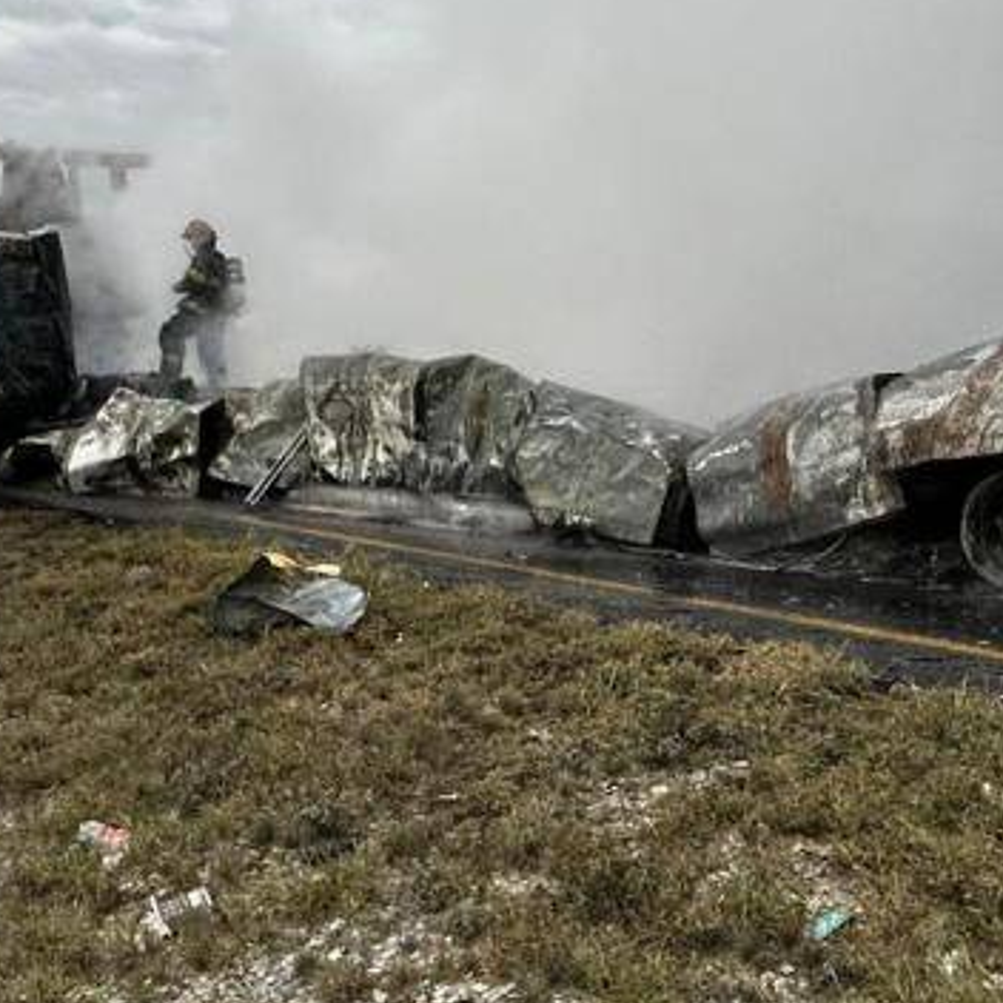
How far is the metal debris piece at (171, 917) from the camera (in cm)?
357.6
